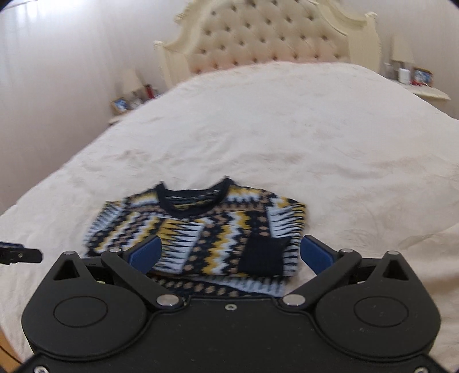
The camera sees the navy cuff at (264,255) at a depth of 27 centimetres.
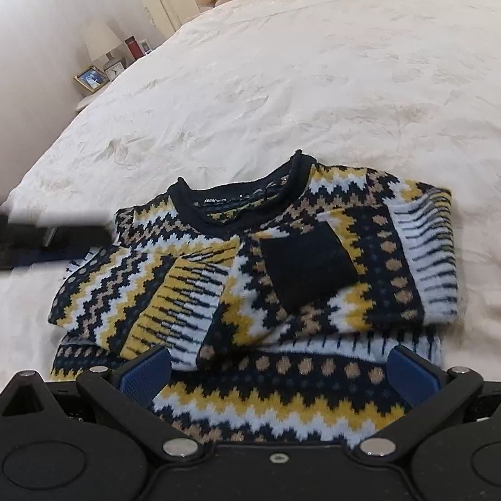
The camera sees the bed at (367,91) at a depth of 40 centimetres.
